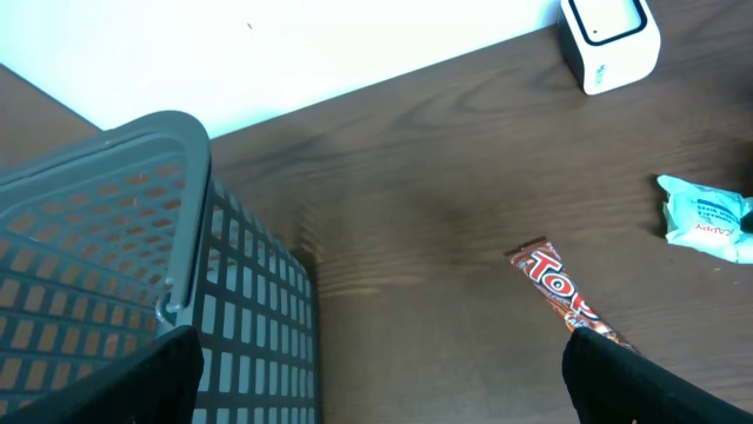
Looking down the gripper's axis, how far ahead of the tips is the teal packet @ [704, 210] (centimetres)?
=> 27.5
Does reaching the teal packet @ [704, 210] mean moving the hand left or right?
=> right
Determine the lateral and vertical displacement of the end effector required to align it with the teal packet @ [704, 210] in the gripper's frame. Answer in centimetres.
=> right by 32.9; down by 9.4
